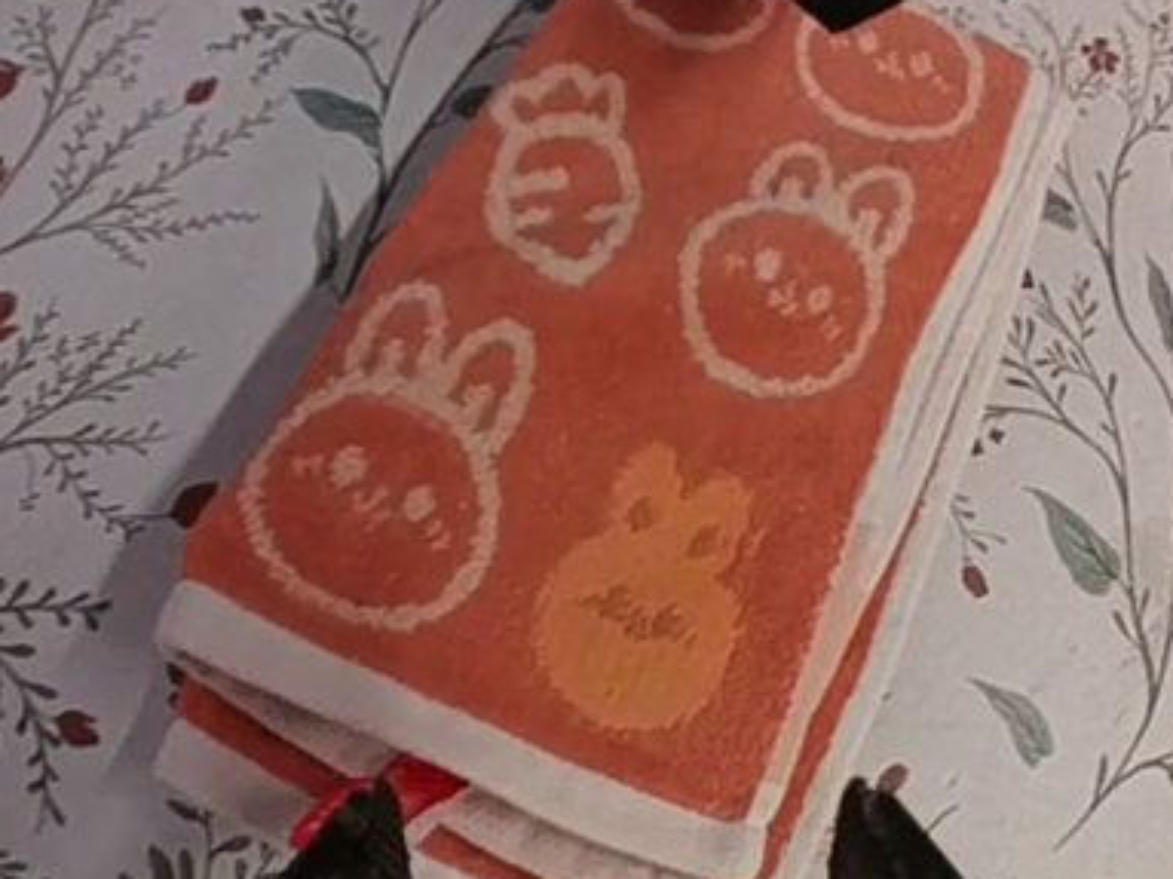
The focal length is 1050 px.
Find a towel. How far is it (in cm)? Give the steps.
Pixel: (583, 525)
Opposite edges: (341, 320), (924, 577)
Span in pixels = sqrt((924 - 341)^2 + (577 - 320)^2) = 637 px
True span: about 13.8 cm
Depth = focal length * true span / span in pixels = 1050 * 13.8 / 637 = 22.7 cm
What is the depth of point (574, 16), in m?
0.248
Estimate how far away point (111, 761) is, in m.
0.189
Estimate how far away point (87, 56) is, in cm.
25.8
